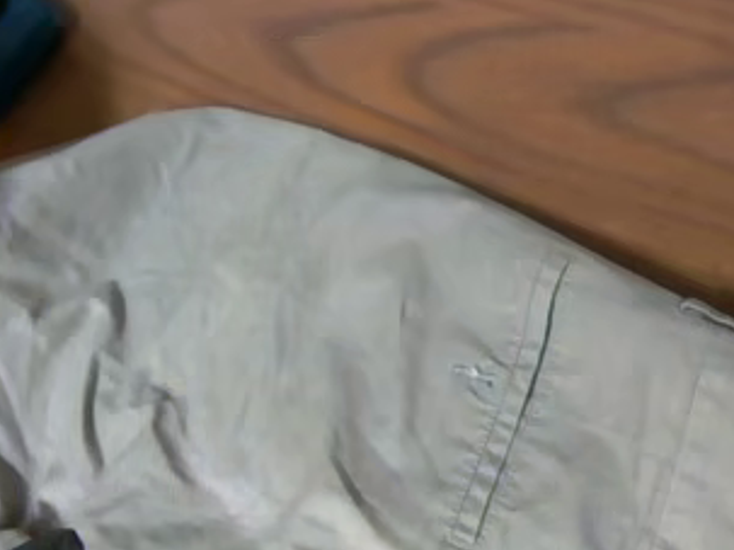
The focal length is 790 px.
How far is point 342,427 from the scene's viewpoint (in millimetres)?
384

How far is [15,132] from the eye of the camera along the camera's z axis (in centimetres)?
54.4

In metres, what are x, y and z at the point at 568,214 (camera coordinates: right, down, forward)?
(0.098, -0.029, 0.371)

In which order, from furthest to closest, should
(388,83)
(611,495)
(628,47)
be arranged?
1. (388,83)
2. (628,47)
3. (611,495)

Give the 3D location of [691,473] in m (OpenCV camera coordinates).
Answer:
(0.136, 0.083, 0.311)

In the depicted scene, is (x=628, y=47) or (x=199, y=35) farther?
(x=199, y=35)

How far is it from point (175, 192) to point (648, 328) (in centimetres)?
27.9

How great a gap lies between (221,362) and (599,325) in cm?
19.7

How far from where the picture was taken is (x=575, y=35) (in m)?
0.40

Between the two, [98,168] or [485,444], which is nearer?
[485,444]

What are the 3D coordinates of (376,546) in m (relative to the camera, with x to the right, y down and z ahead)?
(0.005, 0.124, 0.357)

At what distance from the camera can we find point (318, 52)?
465 mm

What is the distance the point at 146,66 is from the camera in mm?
516

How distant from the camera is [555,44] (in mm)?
404

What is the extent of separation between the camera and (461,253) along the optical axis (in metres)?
0.39

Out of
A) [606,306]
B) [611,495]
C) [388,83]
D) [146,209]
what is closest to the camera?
[611,495]

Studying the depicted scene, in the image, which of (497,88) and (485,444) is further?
(497,88)

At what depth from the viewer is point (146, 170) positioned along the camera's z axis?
0.49m

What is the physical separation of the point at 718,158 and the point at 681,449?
0.14 metres

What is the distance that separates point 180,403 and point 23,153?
0.714 feet

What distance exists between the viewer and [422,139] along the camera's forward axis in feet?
1.37

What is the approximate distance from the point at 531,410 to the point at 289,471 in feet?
0.40

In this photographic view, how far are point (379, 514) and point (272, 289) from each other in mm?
133
